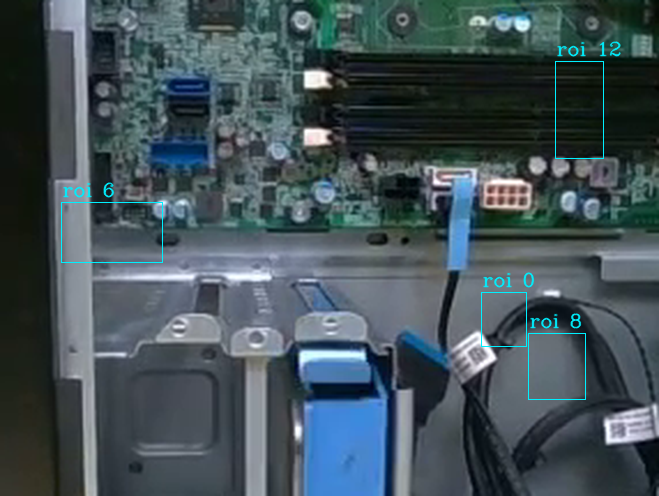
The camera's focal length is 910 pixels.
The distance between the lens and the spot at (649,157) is 37 cm.
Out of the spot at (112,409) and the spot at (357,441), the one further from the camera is the spot at (112,409).
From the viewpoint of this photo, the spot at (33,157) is 19 cm away.
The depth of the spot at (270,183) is 36 cm.
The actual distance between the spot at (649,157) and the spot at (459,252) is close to 9 cm.
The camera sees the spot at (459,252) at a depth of 35 cm.
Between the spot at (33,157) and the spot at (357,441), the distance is 10 cm.
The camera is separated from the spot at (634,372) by 39 cm.
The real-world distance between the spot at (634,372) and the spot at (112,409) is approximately 22 cm.
